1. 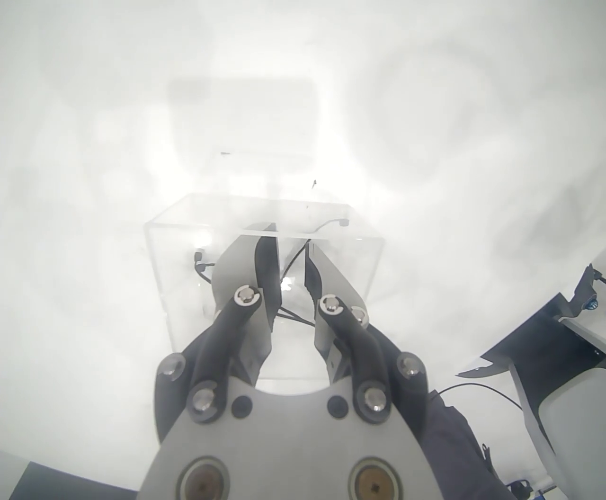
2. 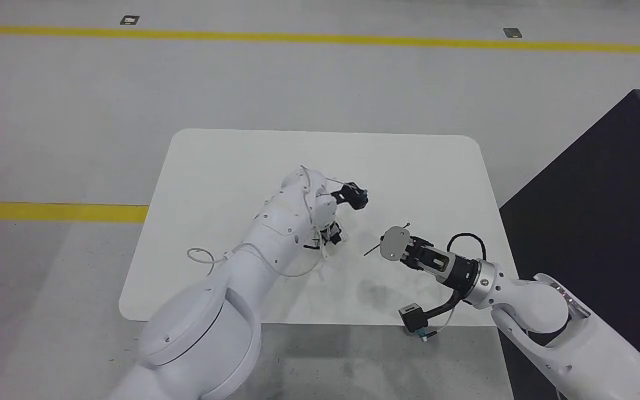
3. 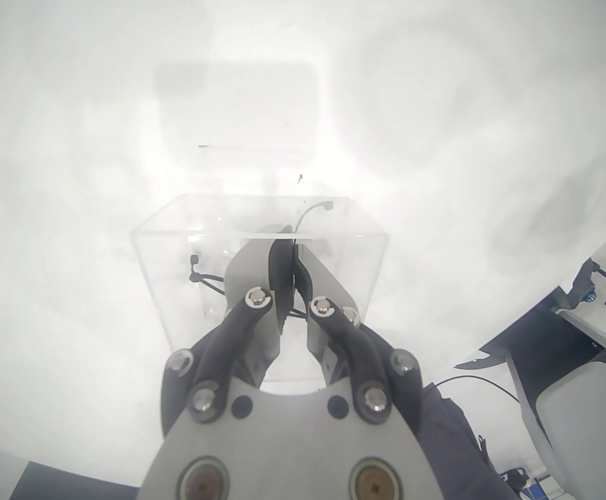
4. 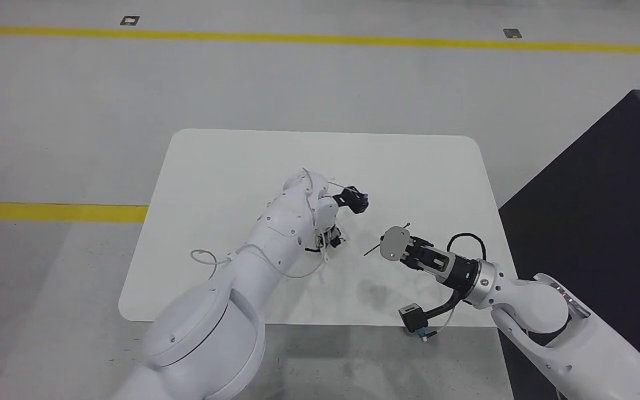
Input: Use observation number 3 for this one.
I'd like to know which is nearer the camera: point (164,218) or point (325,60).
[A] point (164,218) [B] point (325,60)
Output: B
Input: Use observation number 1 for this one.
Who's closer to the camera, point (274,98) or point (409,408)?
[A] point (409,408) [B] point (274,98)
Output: A
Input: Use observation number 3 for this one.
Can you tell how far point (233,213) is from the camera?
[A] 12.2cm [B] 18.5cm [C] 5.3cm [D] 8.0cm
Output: A
